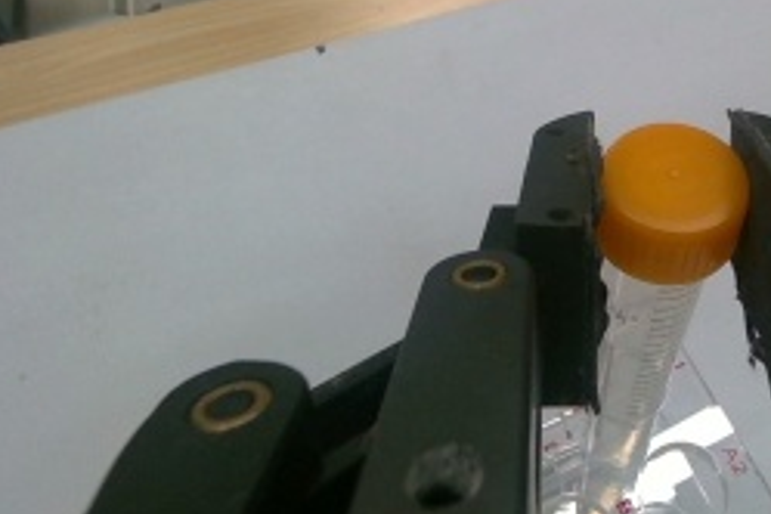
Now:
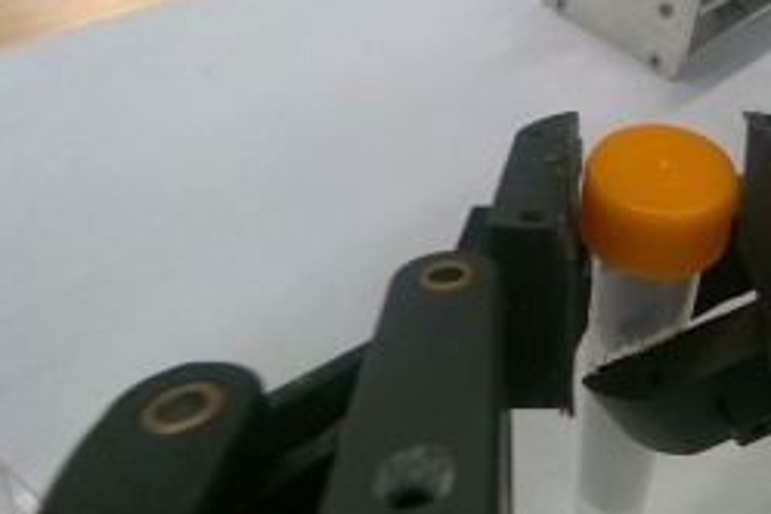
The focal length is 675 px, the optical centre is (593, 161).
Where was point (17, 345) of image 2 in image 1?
hidden
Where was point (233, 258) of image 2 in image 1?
hidden
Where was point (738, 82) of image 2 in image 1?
out of view
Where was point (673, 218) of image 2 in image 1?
moved
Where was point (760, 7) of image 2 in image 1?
out of view
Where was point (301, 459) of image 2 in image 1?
on the gripper
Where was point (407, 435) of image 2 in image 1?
on the gripper
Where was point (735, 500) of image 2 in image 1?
out of view
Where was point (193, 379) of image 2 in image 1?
on the gripper
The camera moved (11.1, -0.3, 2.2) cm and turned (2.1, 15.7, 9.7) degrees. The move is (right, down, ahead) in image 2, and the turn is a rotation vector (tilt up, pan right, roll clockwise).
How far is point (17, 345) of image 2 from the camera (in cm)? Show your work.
Match in image 1: hidden, so can't triangulate
Depth ≈ 21.0 cm
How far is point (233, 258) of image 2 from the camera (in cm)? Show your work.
Match in image 1: hidden, so can't triangulate
Depth ≈ 24.3 cm
